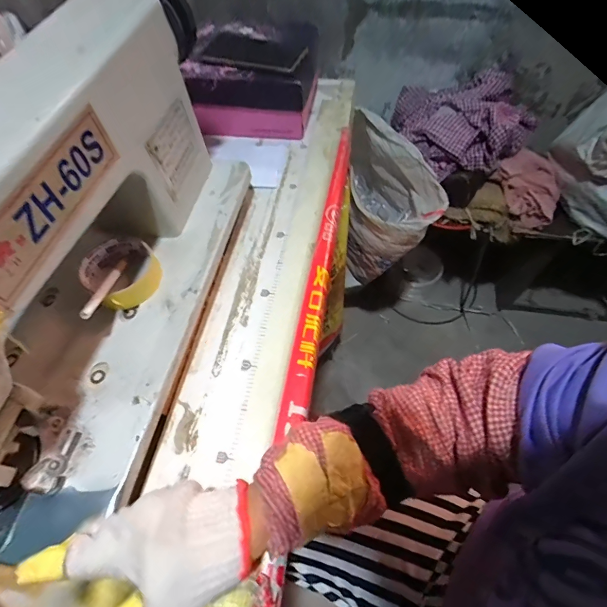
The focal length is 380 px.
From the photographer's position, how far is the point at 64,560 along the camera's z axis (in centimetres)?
23.7

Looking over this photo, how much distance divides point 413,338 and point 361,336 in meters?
0.230

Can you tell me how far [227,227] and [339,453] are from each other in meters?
0.319

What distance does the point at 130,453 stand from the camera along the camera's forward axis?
1.099 feet

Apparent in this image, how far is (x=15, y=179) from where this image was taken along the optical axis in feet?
0.823

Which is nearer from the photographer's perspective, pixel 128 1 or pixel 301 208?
pixel 128 1

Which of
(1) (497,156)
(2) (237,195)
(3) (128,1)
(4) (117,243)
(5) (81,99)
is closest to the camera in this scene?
(5) (81,99)

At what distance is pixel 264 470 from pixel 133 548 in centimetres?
9.2

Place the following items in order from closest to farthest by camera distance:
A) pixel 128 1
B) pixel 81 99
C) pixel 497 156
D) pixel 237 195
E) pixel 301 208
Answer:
pixel 81 99 → pixel 128 1 → pixel 237 195 → pixel 301 208 → pixel 497 156

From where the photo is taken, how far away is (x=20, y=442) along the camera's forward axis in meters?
0.338

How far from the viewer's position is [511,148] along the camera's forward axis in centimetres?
90.1

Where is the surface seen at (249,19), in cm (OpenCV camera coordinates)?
(-14.1, -74.6, 98.6)

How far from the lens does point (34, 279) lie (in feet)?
0.912

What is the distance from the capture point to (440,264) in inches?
53.03

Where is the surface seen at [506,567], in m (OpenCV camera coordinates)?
(0.132, 0.171, 0.243)

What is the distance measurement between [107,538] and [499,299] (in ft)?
4.682

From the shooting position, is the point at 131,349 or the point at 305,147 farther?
the point at 305,147

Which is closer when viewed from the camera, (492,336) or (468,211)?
(468,211)

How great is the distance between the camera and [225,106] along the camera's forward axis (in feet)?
2.083

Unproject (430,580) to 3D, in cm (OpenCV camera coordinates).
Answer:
(13.3, 29.1, 39.5)

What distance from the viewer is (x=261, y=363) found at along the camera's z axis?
43.0cm

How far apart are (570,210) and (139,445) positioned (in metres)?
1.114

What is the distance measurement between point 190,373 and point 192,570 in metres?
0.225
